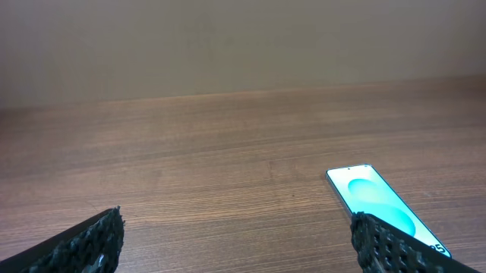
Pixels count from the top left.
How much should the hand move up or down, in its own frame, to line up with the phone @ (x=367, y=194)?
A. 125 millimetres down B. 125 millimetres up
A. 125 millimetres down

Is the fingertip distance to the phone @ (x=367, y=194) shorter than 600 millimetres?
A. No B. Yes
B. Yes

